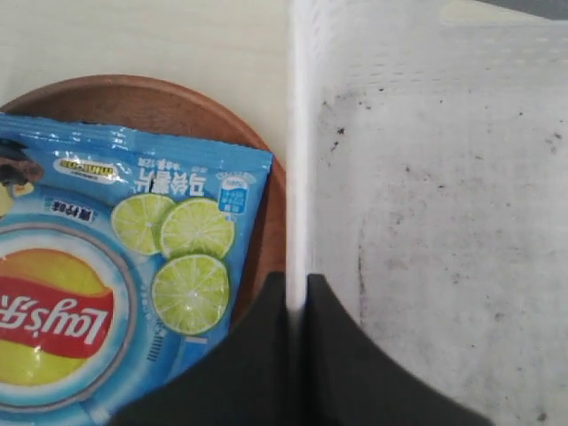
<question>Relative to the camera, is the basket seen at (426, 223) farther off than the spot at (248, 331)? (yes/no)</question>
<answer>yes</answer>
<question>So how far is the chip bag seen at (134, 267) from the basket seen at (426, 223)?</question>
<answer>I get 11.8 centimetres.</answer>
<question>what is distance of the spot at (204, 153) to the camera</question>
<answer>Estimated at 18.0 centimetres.</answer>
